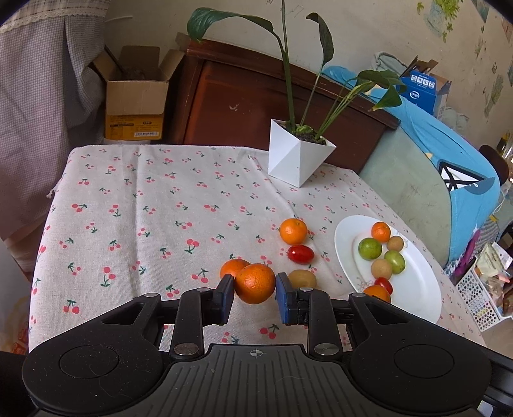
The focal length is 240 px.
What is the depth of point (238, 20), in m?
0.526
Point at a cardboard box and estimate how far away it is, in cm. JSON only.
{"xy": [136, 103], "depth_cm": 38.0}
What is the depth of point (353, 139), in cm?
48.7
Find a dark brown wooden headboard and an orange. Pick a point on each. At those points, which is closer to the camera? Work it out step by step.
Dark brown wooden headboard: pixel (227, 91), depth ≈ 32.4 cm
Orange: pixel (255, 281), depth ≈ 14.4 cm
Comparison: 14.4 < 32.4
Answer: orange
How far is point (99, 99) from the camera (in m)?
0.339
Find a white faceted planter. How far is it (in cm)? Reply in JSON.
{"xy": [294, 159], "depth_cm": 35.3}
